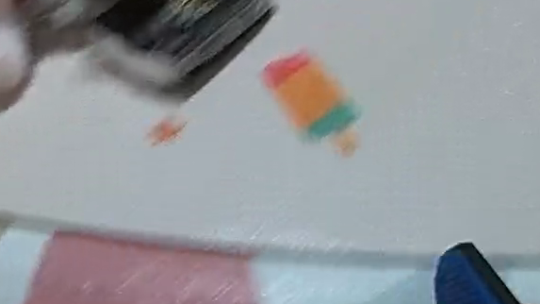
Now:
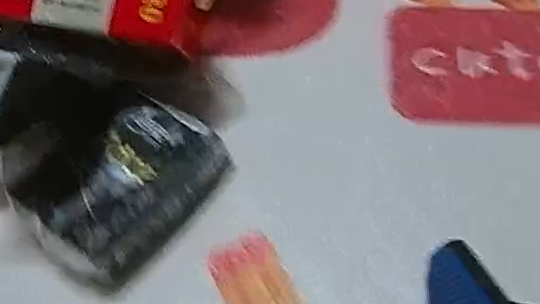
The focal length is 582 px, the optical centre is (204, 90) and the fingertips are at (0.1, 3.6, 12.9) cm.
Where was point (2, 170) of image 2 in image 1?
[87, 5]
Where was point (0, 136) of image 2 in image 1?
out of view
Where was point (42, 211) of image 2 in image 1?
[125, 31]
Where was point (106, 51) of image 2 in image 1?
out of view
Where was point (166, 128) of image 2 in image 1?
out of view
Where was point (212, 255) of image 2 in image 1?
[267, 66]
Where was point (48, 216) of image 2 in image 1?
[130, 34]
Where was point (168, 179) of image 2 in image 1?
[225, 14]
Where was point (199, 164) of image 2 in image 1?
[249, 5]
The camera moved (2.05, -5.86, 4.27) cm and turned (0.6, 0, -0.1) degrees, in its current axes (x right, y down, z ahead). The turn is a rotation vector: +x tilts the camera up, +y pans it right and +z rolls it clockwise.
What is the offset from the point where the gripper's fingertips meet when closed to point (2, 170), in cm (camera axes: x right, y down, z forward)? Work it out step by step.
In image 1: (87, 5)
Lens distortion: small
Corrected for the turn = (87, 5) rotated by (-0.6, 0, 0.1) degrees = (87, 11)
Parallax in y = 11 - 170 = -159 px
Pixels from centre = 11 - 90 = -79 px
Depth = (focal length × move down - pixels from centre × move ahead) / parallax = (582 × (-5.86) - (-79) × 4.27) / (-159) = (-3410.52 - (-337.33)) / (-159) = -3073.19 / (-159) = 19.3 cm
Right of the camera ≈ -7.1 cm
Down from the camera ≈ 2.8 cm
Offset = (right, down, depth) - fingertips = (-7.1, 2.8, 19.3) - (0.1, 3.6, 12.9) = (-7.2, -0.8, 6.4) cm
If I closed now, would that point be between the fingertips? no
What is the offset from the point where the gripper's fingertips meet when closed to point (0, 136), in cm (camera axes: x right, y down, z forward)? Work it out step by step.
In image 1: out of view, so can't triangulate
Depth ≈ 17.4 cm
Right of the camera ≈ -6.4 cm
Down from the camera ≈ 1.4 cm
Offset = (right, down, depth) - fingertips = (-6.4, 1.4, 17.4) - (0.1, 3.6, 12.9) = (-6.5, -2.2, 4.5) cm
If I closed now, would that point be between the fingertips? no
